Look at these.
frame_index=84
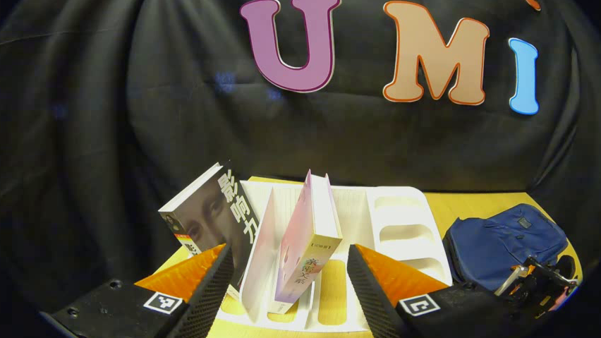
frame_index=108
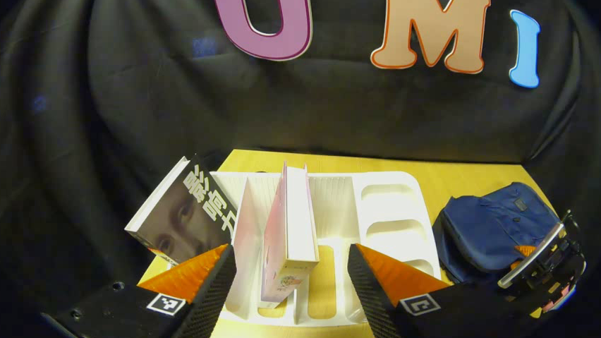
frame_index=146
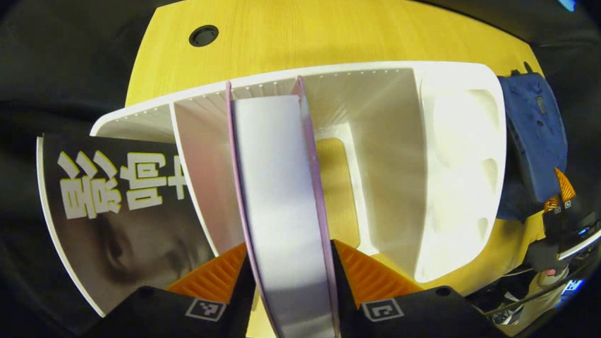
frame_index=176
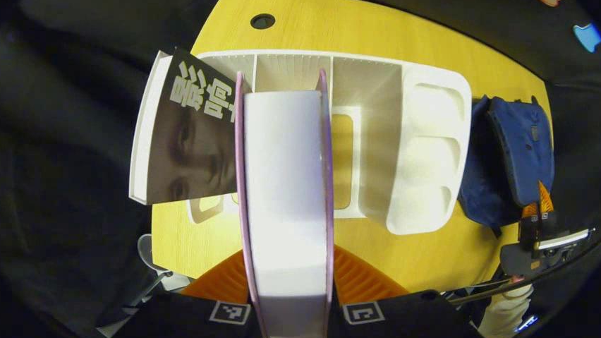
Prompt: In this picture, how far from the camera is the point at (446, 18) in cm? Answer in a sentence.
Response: The distance from the camera to the point at (446, 18) is 36.2 cm.

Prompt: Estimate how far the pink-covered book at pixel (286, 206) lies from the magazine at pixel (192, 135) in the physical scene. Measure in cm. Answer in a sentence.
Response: Measured point to point, the magazine at pixel (192, 135) and the pink-covered book at pixel (286, 206) are 15.9 cm apart.

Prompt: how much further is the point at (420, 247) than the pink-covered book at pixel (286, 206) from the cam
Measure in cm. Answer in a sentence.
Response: Seen from the camera, the point at (420, 247) lies further off than the pink-covered book at pixel (286, 206) by about 32.0 cm.

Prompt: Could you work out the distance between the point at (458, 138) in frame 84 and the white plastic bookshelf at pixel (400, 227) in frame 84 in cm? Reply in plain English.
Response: Straight-line distance, the point at (458, 138) in frame 84 to the white plastic bookshelf at pixel (400, 227) in frame 84: 46.3 cm.

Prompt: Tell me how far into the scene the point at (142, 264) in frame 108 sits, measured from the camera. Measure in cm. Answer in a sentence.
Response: Along the camera's viewing axis, the point at (142, 264) in frame 108 is 59.8 cm out.

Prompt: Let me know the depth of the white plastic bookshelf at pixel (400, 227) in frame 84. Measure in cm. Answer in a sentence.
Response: The camera sees the white plastic bookshelf at pixel (400, 227) in frame 84 at a depth of 29.9 cm.

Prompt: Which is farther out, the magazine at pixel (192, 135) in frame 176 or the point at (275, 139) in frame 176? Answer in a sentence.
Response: When the magazine at pixel (192, 135) in frame 176 and the point at (275, 139) in frame 176 are compared by camera distance, the farther is the magazine at pixel (192, 135) in frame 176.

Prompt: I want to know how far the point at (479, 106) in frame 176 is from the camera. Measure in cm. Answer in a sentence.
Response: In camera coordinates, the point at (479, 106) in frame 176 has a depth of 36.3 cm.

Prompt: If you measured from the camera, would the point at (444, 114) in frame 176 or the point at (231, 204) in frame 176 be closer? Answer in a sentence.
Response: Between the point at (444, 114) in frame 176 and the point at (231, 204) in frame 176, the lens is nearest to the point at (444, 114) in frame 176.

